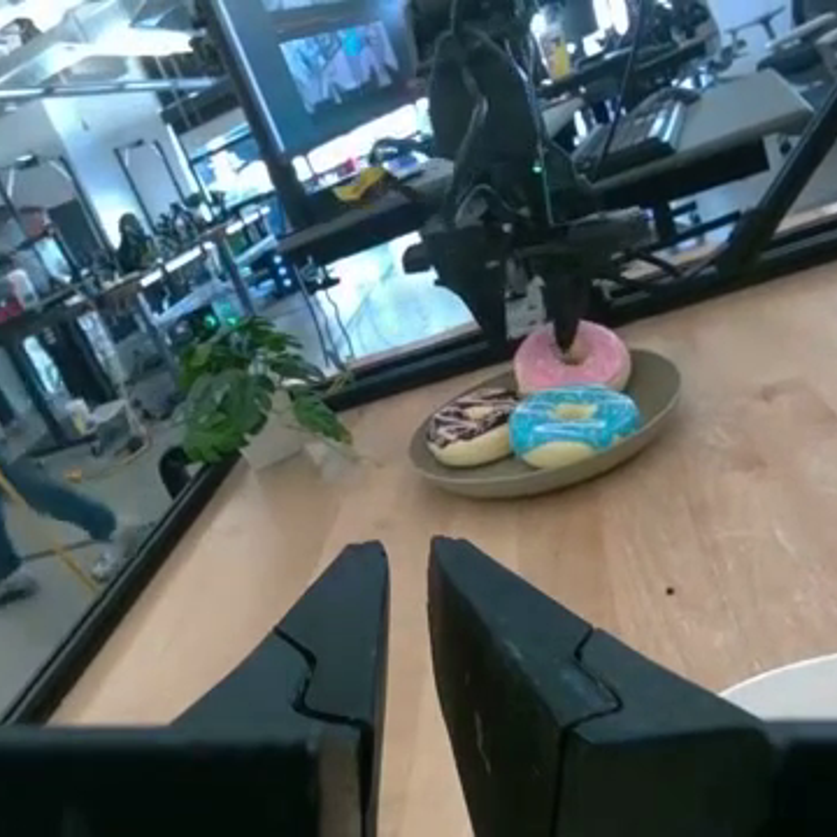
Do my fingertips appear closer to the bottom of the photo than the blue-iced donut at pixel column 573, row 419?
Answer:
yes
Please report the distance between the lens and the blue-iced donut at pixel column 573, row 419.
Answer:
approximately 19.1 inches
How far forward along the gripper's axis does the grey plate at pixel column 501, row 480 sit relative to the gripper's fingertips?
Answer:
approximately 13.4 inches
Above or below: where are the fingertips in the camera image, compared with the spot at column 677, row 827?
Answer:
above
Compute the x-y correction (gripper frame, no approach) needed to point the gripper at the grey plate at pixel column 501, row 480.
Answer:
3.8 inches right and 5.5 inches down
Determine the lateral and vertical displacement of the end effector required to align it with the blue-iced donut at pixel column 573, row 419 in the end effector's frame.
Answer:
5.7 inches right and 4.2 inches down
